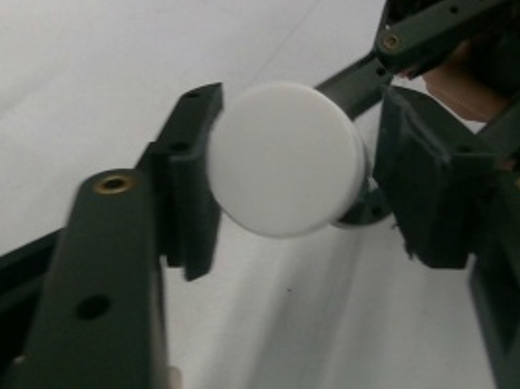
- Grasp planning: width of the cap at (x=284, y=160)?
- Roughly 3.4 cm.
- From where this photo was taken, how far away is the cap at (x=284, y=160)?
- Roughly 8.9 cm.
